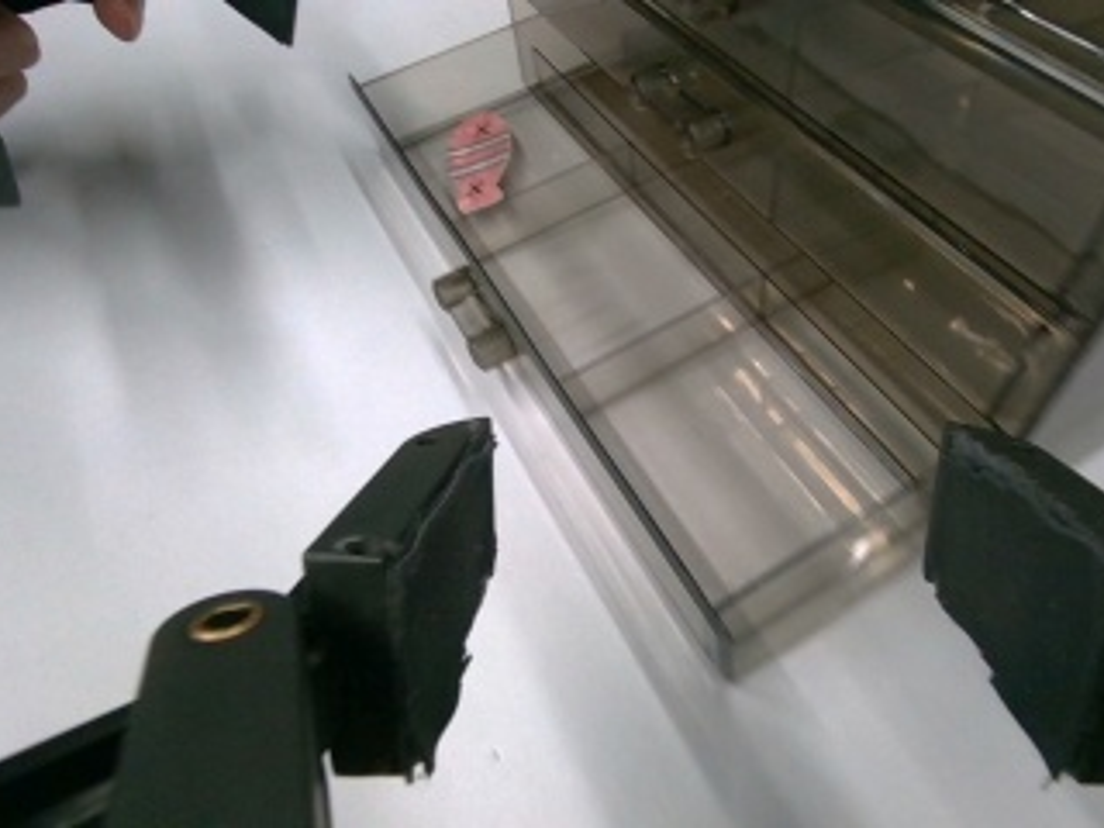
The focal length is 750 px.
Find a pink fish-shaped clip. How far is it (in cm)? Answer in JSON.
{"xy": [477, 153], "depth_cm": 26.7}
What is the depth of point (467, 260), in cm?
20.3
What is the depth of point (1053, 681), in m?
0.073
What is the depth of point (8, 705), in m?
0.167
